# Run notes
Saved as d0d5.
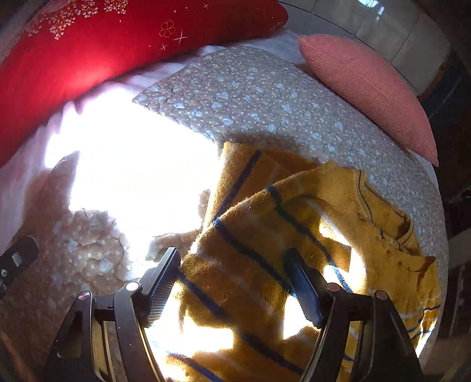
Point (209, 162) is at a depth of 16.4cm.
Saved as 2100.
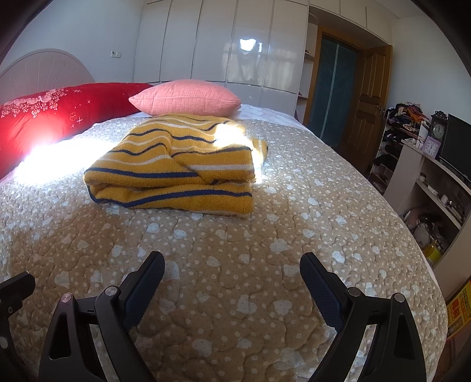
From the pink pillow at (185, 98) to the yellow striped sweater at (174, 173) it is 50.2cm.
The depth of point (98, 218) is 15.1cm.
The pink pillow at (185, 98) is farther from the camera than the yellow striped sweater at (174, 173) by 36.6cm.
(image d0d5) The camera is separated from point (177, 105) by 18.9cm.
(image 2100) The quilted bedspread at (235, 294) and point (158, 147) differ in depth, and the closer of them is the quilted bedspread at (235, 294).
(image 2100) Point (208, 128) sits 24.7cm from the camera.
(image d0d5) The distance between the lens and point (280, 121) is 20.9cm.
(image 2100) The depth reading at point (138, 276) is 7.8cm.
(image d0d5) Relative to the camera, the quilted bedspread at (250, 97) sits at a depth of 21.9cm.
